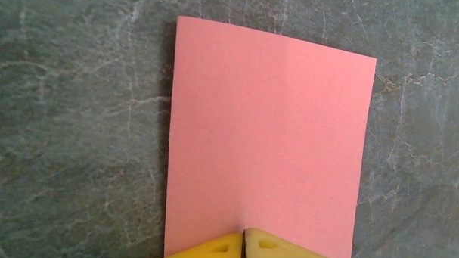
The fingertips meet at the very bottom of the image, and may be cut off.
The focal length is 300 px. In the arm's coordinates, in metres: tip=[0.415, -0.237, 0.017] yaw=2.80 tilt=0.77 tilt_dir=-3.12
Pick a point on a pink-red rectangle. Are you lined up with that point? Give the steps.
Pink-red rectangle: at (264, 143)
Spot straight below the gripper: (239, 243)
Error right in the picture ≈ 0.010 m
Error up in the picture ≈ 0.032 m
Picture right, in the arm's axes = (cos(yaw), sin(yaw)) = (cos(2.80), sin(2.80)) = (-0.942, 0.335)
Picture up, in the arm's axes = (-sin(yaw), cos(yaw)) = (-0.335, -0.942)
Move = error right * picture right + error up * picture up = 0.010 * (-0.942, 0.335) + 0.032 * (-0.335, -0.942) = (-0.020, -0.027) m
Target = tip + move = (0.415, -0.237) + (-0.020, -0.027) = (0.395, -0.264) m
Distance to move = sqrt((-0.020)^2 + (-0.027)^2) = 0.034 m
Lined up (within 0.02 m)? 0.034 >= 0.02, so no
